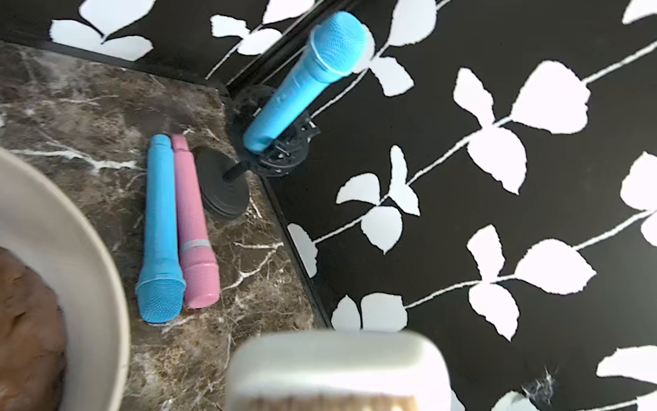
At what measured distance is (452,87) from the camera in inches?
25.97

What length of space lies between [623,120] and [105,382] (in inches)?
26.04

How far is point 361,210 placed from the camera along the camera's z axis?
755mm

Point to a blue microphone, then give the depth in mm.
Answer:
[309,83], 395 mm

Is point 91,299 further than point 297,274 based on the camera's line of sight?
No

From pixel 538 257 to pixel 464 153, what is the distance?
7.56 inches

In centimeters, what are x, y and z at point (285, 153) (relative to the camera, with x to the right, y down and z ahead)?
(-5.1, -5.9, 48.4)

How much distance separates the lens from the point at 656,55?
1.736 feet

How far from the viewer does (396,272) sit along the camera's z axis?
0.734 meters

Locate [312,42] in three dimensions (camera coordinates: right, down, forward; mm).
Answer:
(-15, -139, 365)

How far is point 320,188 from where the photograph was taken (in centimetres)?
79.0

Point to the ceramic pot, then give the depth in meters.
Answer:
(72,245), 0.251 meters

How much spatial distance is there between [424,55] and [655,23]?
317 millimetres

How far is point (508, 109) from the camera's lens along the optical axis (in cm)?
62.3

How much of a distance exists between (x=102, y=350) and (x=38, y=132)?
30.6cm

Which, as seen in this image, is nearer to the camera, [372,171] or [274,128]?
[274,128]

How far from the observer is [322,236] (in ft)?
2.615

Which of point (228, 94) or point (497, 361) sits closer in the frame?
point (497, 361)

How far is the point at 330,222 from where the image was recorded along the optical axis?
0.786 m
